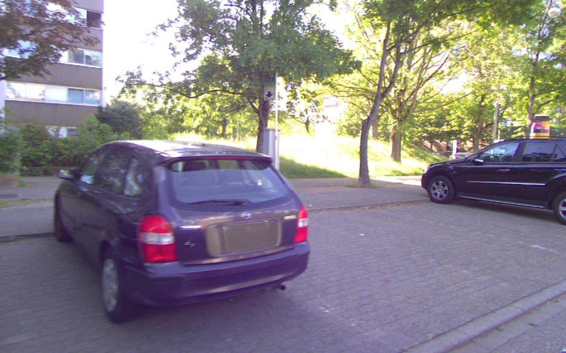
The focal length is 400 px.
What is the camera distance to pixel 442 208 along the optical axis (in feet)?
31.3

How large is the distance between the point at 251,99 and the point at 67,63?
19770 millimetres

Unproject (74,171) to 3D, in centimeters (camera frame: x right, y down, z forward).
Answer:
(-245, -6, 455)

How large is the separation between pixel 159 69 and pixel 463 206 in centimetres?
1300

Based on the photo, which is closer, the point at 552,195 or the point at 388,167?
the point at 552,195

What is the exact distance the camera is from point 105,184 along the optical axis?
144 inches

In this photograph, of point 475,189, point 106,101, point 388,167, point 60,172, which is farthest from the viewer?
point 106,101

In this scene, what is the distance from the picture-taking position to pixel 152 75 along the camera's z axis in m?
16.5

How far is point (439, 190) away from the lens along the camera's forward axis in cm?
1093

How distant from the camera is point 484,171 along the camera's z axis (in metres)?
9.87

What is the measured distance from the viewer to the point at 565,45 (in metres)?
18.6

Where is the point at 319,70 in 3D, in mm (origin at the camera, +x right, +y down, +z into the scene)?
(940, -2702, 10508)

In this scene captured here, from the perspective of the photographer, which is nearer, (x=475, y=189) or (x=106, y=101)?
(x=475, y=189)

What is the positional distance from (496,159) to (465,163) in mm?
679

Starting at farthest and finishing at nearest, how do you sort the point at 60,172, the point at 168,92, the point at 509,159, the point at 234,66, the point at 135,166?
1. the point at 168,92
2. the point at 234,66
3. the point at 509,159
4. the point at 60,172
5. the point at 135,166

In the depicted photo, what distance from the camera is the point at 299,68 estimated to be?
35.3 ft

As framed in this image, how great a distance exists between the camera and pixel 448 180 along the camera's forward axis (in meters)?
10.7

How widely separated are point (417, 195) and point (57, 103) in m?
27.1

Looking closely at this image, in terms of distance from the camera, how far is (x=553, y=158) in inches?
351

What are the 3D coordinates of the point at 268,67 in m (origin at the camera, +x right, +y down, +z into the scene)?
(-0.45, -3.16, 11.85)

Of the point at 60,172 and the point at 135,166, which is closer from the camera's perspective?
the point at 135,166

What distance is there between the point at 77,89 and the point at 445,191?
91.9 ft

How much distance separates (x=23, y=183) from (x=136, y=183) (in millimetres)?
8733
